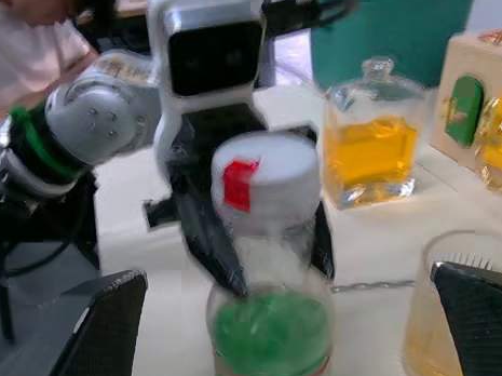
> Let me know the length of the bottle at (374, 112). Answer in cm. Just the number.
14.3
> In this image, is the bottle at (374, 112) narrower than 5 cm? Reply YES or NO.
NO
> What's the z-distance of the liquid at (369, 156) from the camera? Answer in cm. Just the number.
42.6
